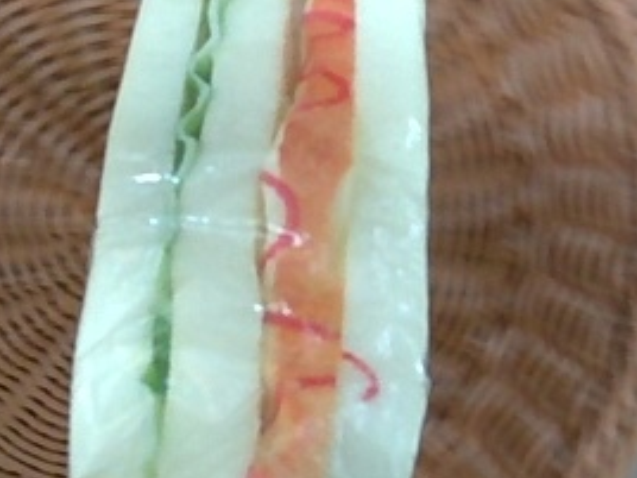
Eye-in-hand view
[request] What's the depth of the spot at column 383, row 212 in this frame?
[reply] 5.0 in
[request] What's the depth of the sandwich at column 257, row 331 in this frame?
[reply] 4.7 in
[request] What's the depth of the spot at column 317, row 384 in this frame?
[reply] 4.6 in
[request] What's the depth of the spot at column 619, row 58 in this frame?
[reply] 8.9 in
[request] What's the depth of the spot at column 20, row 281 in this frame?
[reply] 11.2 in
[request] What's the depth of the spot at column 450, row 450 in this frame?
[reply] 11.5 in
